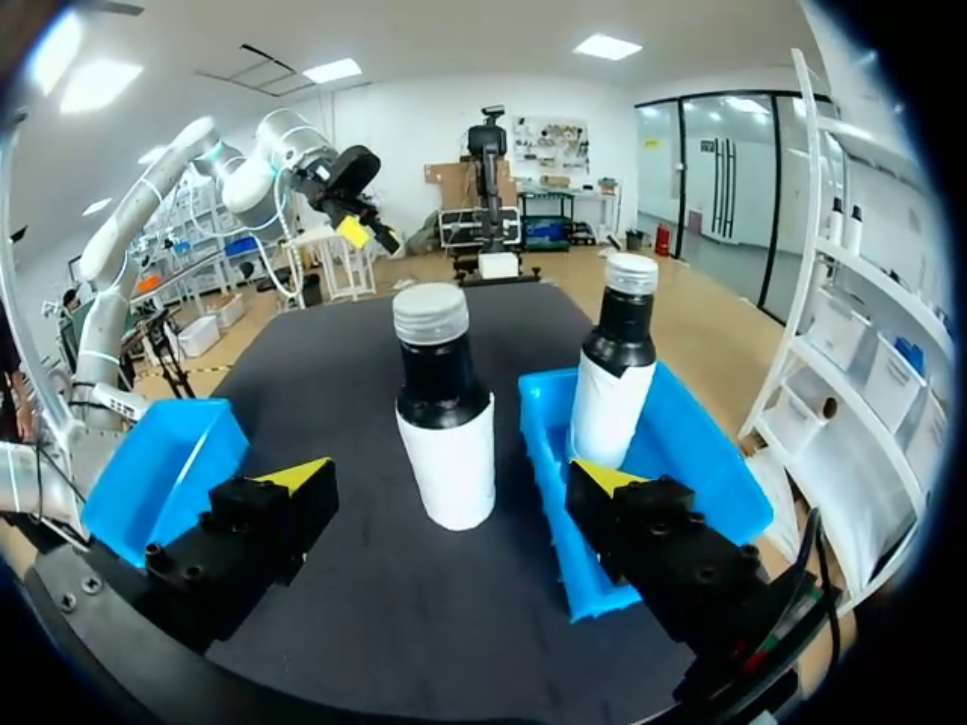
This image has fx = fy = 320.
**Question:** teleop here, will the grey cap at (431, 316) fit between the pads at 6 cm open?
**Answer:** Yes

